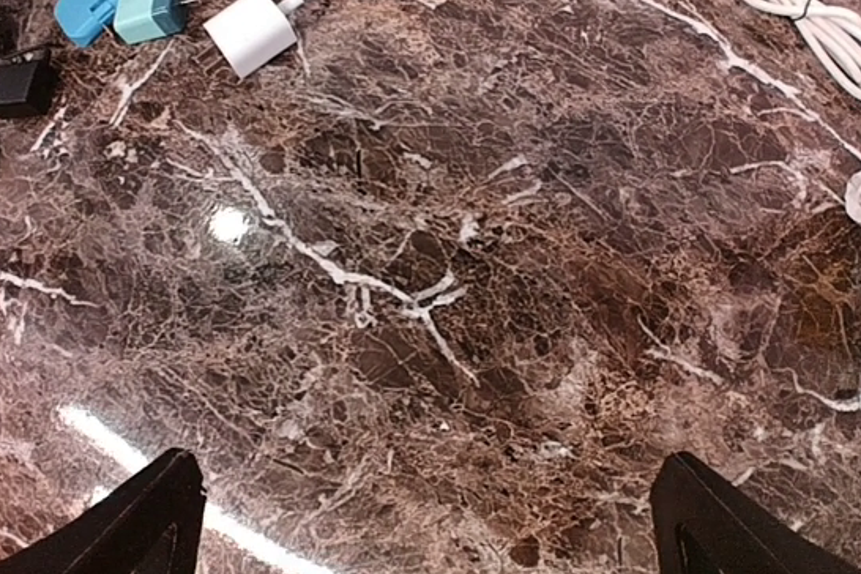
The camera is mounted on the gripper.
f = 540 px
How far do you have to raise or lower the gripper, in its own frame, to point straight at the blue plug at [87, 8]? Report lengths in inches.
It's 3 inches up in the gripper's frame.
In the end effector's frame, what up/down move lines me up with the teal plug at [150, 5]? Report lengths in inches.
Move the gripper 3 inches up.
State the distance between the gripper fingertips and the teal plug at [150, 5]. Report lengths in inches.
Distance is 13 inches.
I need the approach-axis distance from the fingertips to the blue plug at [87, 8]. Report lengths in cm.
29 centimeters along the approach axis.
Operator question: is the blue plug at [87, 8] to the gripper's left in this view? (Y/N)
Y
